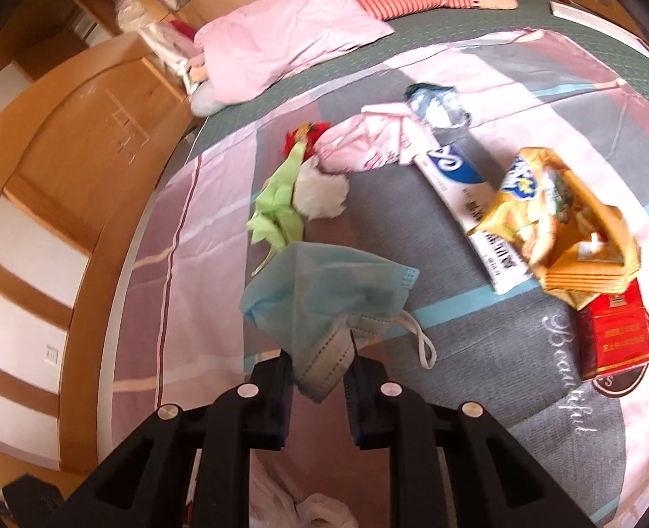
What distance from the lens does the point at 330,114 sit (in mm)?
347

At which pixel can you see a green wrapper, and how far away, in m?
(279, 211), 0.244 m

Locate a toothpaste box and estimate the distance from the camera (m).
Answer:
(468, 193), 0.172 m

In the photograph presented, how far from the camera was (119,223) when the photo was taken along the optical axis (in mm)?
400

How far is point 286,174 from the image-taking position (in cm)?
24.1

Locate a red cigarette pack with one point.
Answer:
(614, 333)

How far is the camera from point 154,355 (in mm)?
274

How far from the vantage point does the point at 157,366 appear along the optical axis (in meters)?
0.26

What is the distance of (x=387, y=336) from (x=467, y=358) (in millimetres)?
57

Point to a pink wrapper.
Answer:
[368,145]

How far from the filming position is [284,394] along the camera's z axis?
7.5 cm

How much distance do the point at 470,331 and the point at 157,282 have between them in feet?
1.29

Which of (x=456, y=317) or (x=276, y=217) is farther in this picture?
(x=276, y=217)

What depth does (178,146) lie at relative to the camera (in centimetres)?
61.3

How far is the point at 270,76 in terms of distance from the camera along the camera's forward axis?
52.3 cm

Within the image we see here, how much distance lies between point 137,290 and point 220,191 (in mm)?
206

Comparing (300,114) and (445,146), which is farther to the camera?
(300,114)

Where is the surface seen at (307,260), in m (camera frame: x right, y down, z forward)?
(-0.006, -0.001, 0.098)

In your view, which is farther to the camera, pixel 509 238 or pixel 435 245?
pixel 435 245

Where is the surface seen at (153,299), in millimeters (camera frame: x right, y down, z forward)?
(-245, 49, 326)

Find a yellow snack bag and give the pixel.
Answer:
(564, 224)

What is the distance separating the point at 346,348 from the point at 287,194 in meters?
0.19

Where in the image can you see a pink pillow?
[290, 45]
